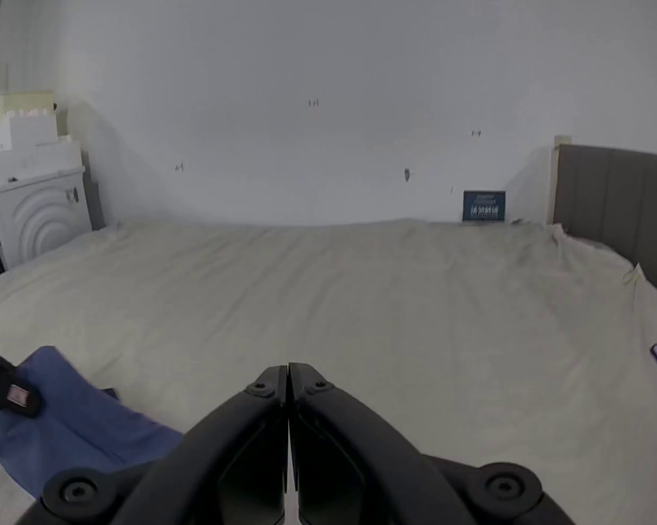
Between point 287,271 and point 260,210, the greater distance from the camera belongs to point 260,210.
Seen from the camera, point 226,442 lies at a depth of 61 mm.
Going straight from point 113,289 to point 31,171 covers 991 mm.
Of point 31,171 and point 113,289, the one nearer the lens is point 113,289.
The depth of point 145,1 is 885 mm.
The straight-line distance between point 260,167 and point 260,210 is 178 mm.
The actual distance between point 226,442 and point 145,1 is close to 1759 mm.
